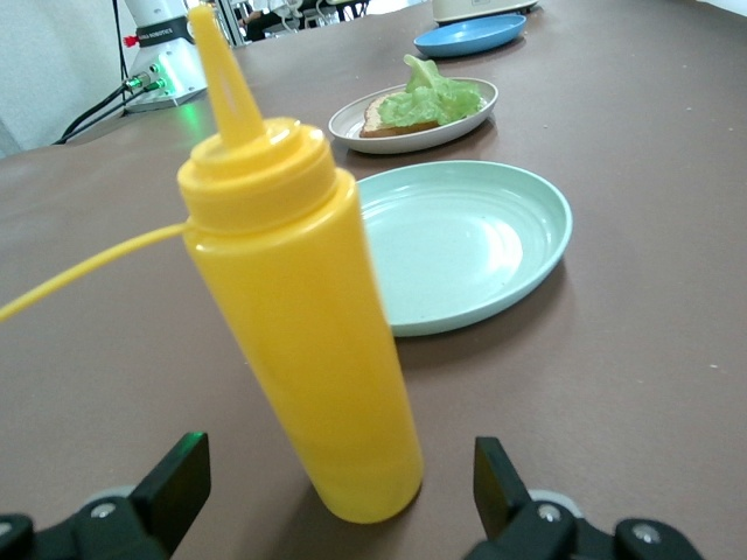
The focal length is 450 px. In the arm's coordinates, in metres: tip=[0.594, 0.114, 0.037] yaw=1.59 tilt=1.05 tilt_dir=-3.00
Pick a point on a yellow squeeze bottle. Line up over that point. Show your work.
Yellow squeeze bottle: at (276, 239)
Going straight down, the gripper lands at: (346, 446)
Offset right in the picture: about 0.011 m (measured parallel to the ground, though from here the point appears left of the landing spot)
Offset up in the picture: about -0.011 m (measured parallel to the ground, though from here the point appears above the landing spot)
Picture right, in the arm's axes = (cos(yaw), sin(yaw)) = (cos(1.59), sin(1.59)) = (-0.019, 1.000)
Picture up, in the arm's axes = (-sin(yaw), cos(yaw)) = (-1.000, -0.019)
Move = offset right * picture right + offset up * picture up = 0.011 * (-0.019, 1.000) + (-0.011) * (-1.000, -0.019) = (0.011, 0.011) m
Goal = tip + move = (0.594, 0.114) + (0.011, 0.011) = (0.605, 0.125) m
Length of the move = sqrt(0.011^2 + 0.011^2) = 0.016 m
Lined up before the move (within 0.02 m)? 0.016 < 0.02, so yes
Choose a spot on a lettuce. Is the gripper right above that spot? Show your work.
Lettuce: at (432, 98)
Going straight down, the gripper lands at: (346, 446)
Offset right in the picture: about 0.079 m
Offset up in the picture: about 0.409 m
Picture right, in the arm's axes = (cos(yaw), sin(yaw)) = (cos(1.59), sin(1.59)) = (-0.019, 1.000)
Picture up, in the arm's axes = (-sin(yaw), cos(yaw)) = (-1.000, -0.019)
Move = offset right * picture right + offset up * picture up = 0.079 * (-0.019, 1.000) + 0.409 * (-1.000, -0.019) = (-0.411, 0.071) m
Goal = tip + move = (0.594, 0.114) + (-0.411, 0.071) = (0.183, 0.185) m
Length of the move = sqrt((-0.411)^2 + 0.071^2) = 0.417 m
Lined up (within 0.02 m)? 0.417 >= 0.02, so no
